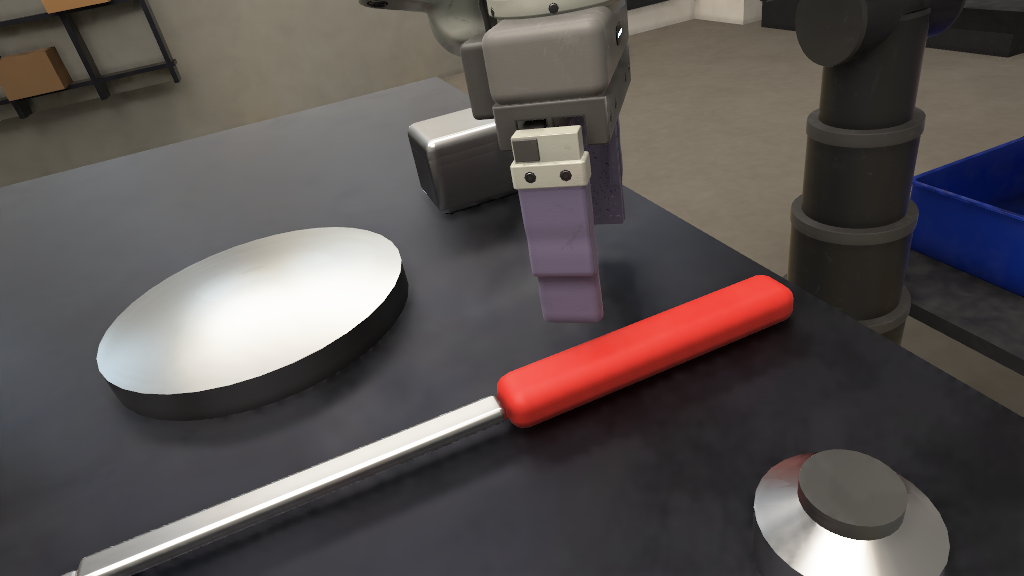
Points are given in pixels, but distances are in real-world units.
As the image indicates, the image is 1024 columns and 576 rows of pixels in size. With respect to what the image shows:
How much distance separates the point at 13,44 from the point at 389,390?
4766mm

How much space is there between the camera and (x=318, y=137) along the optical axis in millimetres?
739

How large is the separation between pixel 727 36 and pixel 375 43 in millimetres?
2604

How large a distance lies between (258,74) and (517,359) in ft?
15.743

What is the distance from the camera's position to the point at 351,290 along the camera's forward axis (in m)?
0.359

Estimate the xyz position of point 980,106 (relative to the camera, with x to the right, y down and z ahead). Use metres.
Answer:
(2.013, -0.780, 2.669)

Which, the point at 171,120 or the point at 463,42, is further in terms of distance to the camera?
the point at 171,120

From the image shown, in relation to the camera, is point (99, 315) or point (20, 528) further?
point (99, 315)

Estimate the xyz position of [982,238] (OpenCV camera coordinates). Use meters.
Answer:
(0.749, -0.079, 0.989)

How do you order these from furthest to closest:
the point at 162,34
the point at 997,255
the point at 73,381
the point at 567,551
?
the point at 162,34
the point at 997,255
the point at 73,381
the point at 567,551

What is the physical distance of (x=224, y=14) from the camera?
4231 mm

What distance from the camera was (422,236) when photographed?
0.455 m

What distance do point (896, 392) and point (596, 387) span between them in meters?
0.121

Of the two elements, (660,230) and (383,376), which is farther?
(660,230)

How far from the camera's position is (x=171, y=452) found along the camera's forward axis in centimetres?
29.5

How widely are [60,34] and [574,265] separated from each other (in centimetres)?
475.0

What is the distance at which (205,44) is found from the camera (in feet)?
13.997

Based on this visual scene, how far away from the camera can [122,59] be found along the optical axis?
3.968 meters

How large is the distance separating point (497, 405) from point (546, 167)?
4.02 inches

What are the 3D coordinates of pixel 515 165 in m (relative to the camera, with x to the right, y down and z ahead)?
(0.001, -0.051, 0.258)

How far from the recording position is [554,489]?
0.787 ft

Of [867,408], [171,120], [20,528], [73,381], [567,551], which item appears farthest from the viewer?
[171,120]

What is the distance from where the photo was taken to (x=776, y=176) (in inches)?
94.96
